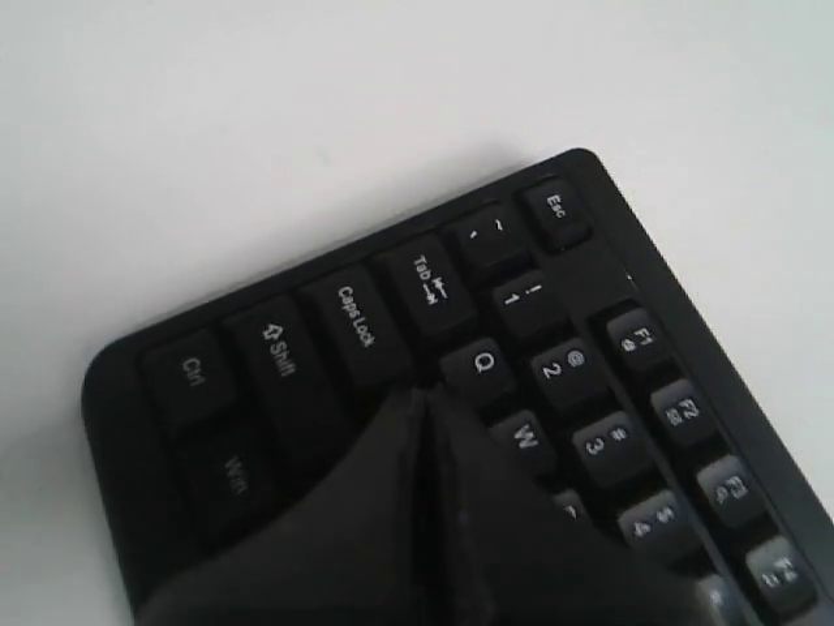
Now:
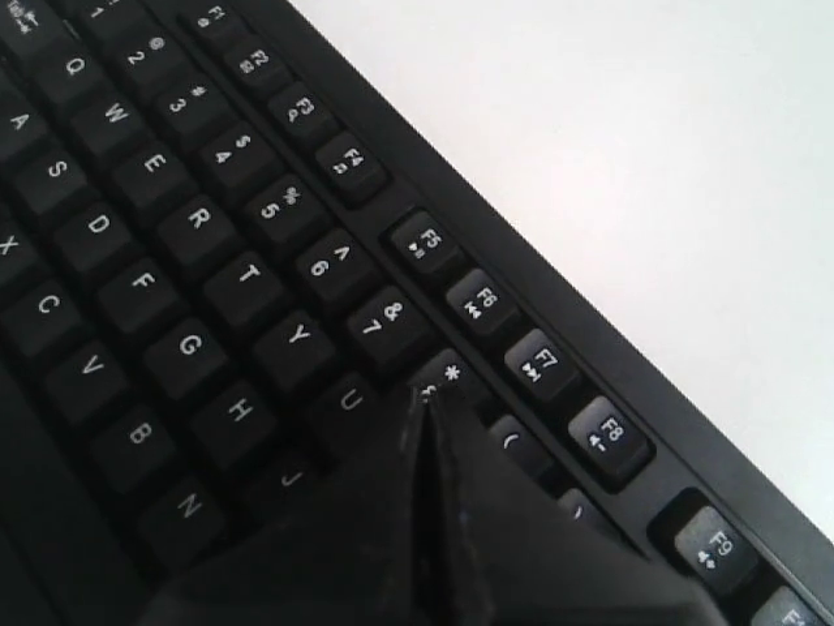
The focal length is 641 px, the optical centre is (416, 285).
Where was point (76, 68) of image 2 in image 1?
[485, 367]
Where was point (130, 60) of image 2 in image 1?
[545, 374]
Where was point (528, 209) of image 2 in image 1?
out of view
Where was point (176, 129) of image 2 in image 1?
[596, 483]
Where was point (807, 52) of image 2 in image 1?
out of view
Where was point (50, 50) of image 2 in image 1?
[455, 333]
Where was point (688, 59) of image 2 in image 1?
out of view
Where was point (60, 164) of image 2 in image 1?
hidden
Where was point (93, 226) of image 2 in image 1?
hidden
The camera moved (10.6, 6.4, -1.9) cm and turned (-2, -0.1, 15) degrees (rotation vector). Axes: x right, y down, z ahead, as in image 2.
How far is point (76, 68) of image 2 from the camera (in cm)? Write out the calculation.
In image 1: (485, 367)
Lens distortion: small
With the camera's turn undone = (485, 367) rotated by (2, 0.1, -15) degrees = (502, 324)
Parallax in x = 502 − 76 = 426 px
Pixels from centre = 502 − 416 = 86 px
Depth = (focal length × move right − pixels from centre × move ahead) / parallax = (641 × 10.6 − 86 × (-1.9)) / 426 = (6794.6 − (-163.4)) / 426 = 6958 / 426 = 16.3 cm
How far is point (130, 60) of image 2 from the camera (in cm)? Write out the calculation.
In image 1: (545, 374)
Lens distortion: small
With the camera's turn undone = (545, 374) rotated by (2, 0.1, -15) degrees = (561, 315)
Parallax in x = 561 − 130 = 431 px
Pixels from centre = 561 − 416 = 145 px
Depth = (focal length × move right − pixels from centre × move ahead) / parallax = (641 × 10.6 − 145 × (-1.9)) / 431 = (6794.6 − (-275.5)) / 431 = 7070.1 / 431 = 16.4 cm
